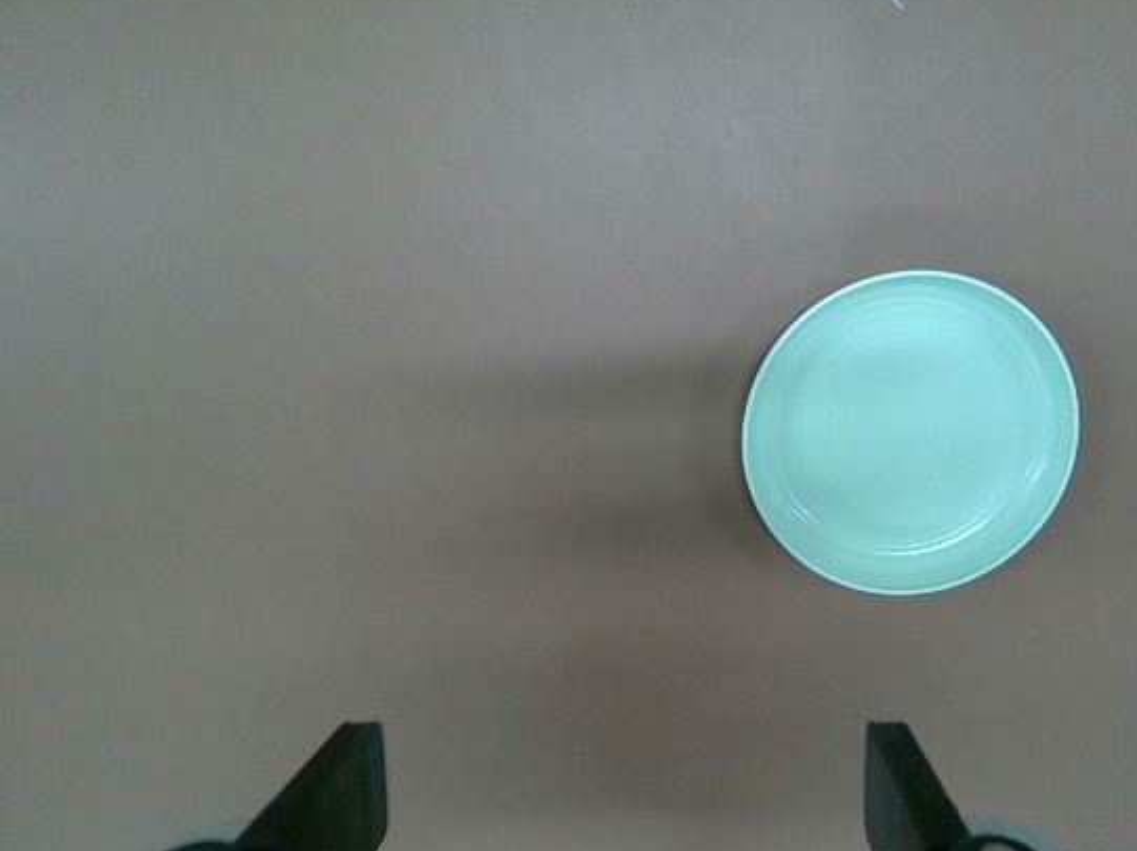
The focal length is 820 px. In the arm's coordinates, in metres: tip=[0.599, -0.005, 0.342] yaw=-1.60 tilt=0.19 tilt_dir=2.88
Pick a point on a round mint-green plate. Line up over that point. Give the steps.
Round mint-green plate: pixel (913, 417)
Spot straight below the gripper: (686, 382)
Error right in the image ≈ 0.138 m
Error up in the image ≈ -0.022 m
Image right, in the arm's axes = (cos(yaw), sin(yaw)) = (cos(-1.60), sin(-1.60)) = (-0.029, -1.000)
Image up, in the arm's axes = (-sin(yaw), cos(yaw)) = (1.000, -0.029)
Move = error right × image right + error up × image up = 0.138 × (-0.029, -1.000) + (-0.022) × (1.000, -0.029) = (-0.026, -0.137) m
New position = tip + move = (0.599, -0.005) + (-0.026, -0.137) = (0.573, -0.142) m
Distance to move = √((-0.026)² + (-0.137)²) = 0.139 m
Lined up to begin with (within 0.02 m)? 0.139 ≥ 0.02, so no
